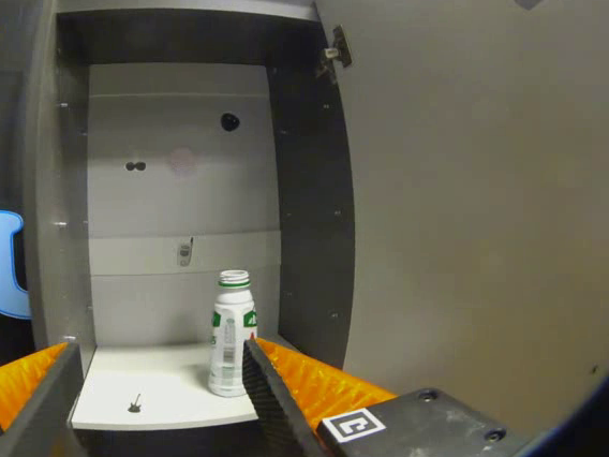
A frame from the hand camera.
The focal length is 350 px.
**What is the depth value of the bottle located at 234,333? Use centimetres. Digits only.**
40.4

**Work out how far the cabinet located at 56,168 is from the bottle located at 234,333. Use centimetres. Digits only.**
31.1

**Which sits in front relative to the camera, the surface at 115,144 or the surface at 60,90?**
surface at 60,90

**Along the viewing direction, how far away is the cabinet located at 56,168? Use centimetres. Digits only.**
30.1

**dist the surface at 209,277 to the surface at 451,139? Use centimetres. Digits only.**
48.1

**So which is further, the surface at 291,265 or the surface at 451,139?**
surface at 291,265

